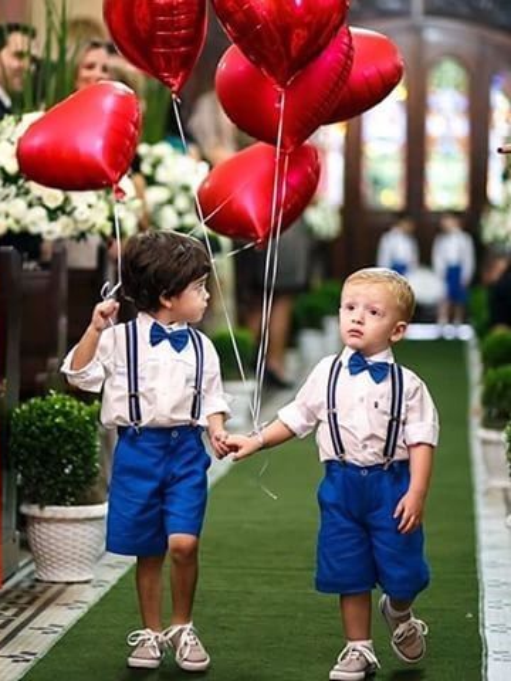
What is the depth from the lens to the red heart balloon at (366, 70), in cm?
860.2
